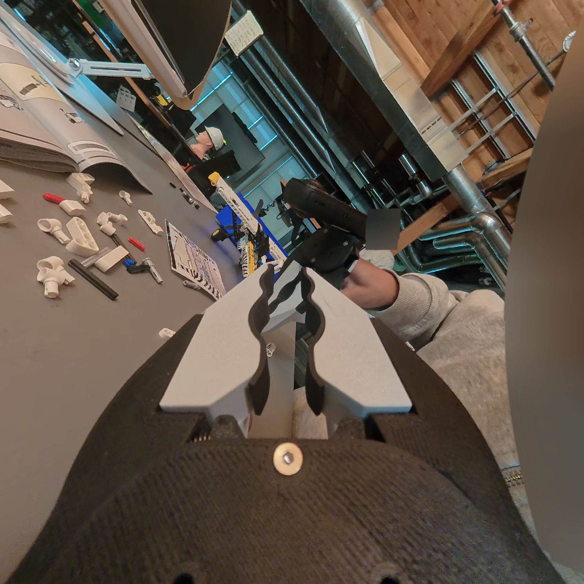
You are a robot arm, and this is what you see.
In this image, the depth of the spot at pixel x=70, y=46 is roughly 347.8 centimetres.
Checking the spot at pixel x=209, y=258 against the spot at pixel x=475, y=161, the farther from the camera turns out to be the spot at pixel x=475, y=161.
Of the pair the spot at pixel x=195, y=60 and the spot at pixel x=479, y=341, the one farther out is the spot at pixel x=195, y=60.
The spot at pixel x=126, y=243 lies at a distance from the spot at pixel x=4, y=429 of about 17.2 centimetres.
